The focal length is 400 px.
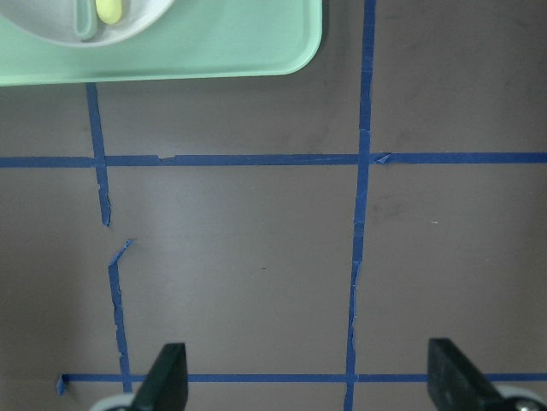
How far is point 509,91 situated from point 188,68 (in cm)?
28.3

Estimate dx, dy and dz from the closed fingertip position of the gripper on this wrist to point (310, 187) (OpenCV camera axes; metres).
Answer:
(0.022, -0.076, 0.216)

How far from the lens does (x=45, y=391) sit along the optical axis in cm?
44.7

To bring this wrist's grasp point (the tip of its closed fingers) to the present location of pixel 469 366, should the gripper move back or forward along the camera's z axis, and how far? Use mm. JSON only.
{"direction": "back", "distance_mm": 38}

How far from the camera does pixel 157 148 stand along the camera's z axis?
0.366m

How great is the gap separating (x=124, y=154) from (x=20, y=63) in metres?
0.115

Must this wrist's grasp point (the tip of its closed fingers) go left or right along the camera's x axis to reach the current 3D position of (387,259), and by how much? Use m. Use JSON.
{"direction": "right", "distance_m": 0.101}

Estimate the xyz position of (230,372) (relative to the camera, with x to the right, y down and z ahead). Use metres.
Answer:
(-0.049, 0.183, 0.437)

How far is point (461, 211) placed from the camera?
1.253ft

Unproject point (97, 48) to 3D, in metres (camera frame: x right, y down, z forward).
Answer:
(-0.153, -0.136, 0.341)

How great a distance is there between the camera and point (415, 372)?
1.429 feet

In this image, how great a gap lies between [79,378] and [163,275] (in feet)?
0.543

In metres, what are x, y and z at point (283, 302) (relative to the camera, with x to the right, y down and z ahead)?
(0.009, 0.099, 0.412)

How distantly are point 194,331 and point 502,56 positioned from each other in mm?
394

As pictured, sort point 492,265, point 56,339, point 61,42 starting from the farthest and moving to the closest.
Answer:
point 56,339 > point 492,265 > point 61,42

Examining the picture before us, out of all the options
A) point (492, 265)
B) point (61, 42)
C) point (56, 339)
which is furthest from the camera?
point (56, 339)

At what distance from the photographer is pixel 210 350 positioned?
429mm

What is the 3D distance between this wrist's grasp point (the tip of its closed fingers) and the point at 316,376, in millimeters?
308

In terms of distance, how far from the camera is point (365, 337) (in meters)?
0.423

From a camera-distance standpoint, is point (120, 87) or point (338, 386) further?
point (338, 386)

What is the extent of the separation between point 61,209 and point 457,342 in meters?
0.430

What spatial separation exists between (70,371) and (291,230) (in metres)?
0.294

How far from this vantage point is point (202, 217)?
1.266 feet

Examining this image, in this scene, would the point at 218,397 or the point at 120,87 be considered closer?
the point at 120,87

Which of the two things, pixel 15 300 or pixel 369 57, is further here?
pixel 15 300

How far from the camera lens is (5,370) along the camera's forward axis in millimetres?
439

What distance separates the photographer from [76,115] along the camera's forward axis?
35.8cm
